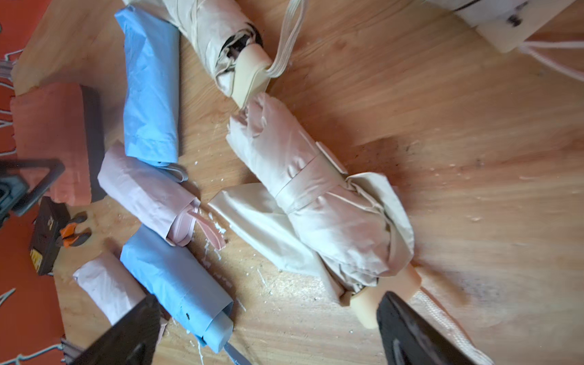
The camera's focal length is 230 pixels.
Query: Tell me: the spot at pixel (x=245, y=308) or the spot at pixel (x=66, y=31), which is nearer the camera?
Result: The spot at pixel (x=245, y=308) is in front.
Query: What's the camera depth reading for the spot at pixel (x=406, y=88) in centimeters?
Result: It's about 17.9 cm away.
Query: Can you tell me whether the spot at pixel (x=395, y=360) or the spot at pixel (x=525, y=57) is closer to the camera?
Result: That would be the spot at pixel (x=395, y=360).
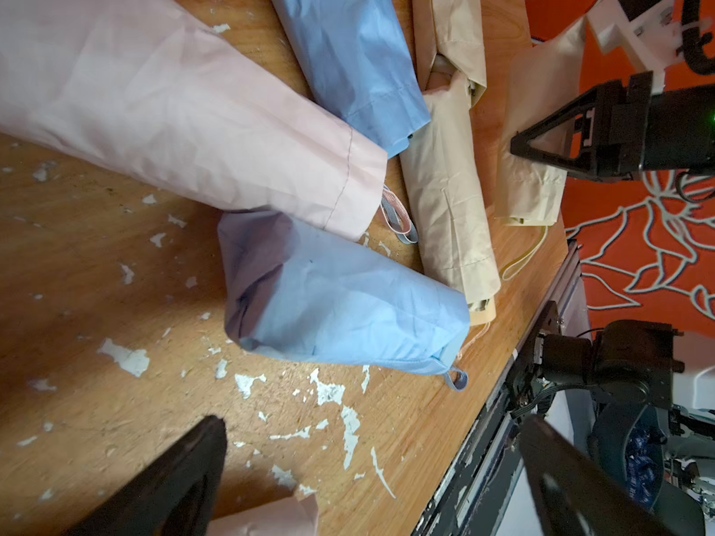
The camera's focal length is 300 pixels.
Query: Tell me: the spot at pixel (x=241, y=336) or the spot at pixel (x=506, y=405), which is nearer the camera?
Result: The spot at pixel (x=241, y=336) is in front.
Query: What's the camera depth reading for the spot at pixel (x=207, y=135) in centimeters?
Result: It's about 11.3 cm away.
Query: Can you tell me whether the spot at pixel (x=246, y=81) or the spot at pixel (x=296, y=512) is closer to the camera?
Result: That would be the spot at pixel (x=246, y=81).
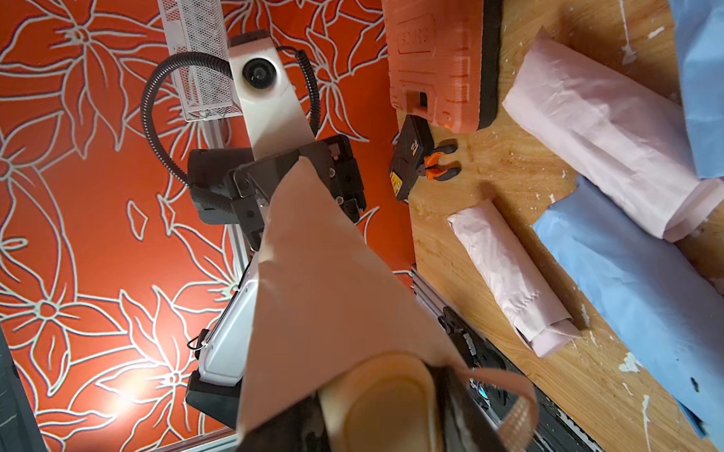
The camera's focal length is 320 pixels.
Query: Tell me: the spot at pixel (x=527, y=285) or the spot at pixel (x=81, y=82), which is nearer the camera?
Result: The spot at pixel (x=527, y=285) is in front.
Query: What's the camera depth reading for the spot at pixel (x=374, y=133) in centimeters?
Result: It's about 80.3 cm away.
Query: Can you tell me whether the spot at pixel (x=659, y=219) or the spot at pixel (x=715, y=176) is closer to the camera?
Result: That would be the spot at pixel (x=715, y=176).
